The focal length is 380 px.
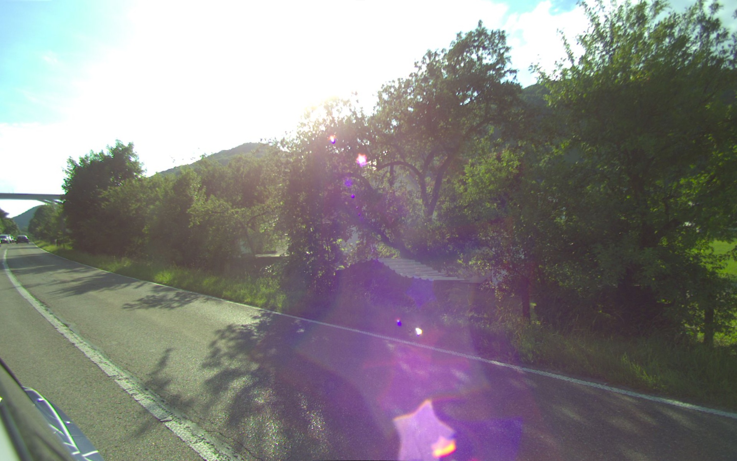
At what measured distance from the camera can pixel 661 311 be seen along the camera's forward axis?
6.26 meters

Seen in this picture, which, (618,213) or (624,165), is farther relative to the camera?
(624,165)

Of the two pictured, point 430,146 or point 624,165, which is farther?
point 430,146

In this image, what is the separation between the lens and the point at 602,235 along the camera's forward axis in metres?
5.39

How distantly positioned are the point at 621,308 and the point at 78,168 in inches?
1362

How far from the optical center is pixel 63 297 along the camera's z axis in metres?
9.31

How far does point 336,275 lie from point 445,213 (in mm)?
4244

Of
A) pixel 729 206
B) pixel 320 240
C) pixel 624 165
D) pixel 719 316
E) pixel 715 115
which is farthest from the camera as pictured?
pixel 320 240

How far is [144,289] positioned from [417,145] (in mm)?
8626

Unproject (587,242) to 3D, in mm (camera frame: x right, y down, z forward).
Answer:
(3284, 189, 5601)

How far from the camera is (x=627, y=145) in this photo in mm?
5609

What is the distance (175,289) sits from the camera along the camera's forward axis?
1054 centimetres

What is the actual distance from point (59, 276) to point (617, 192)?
1780 centimetres

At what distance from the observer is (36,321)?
6735 millimetres

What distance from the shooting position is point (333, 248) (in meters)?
10.5

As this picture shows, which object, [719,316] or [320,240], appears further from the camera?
[320,240]

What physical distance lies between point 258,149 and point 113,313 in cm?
671

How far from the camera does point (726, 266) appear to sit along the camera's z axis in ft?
15.3

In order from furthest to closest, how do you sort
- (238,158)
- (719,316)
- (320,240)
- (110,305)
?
(238,158), (320,240), (110,305), (719,316)

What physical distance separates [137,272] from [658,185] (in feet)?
50.3

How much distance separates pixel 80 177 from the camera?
2860 centimetres

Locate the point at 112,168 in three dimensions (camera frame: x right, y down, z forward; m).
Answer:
(-19.62, -4.62, 30.04)

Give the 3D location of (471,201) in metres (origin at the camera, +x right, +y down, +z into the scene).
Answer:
(3.59, -0.89, 12.70)
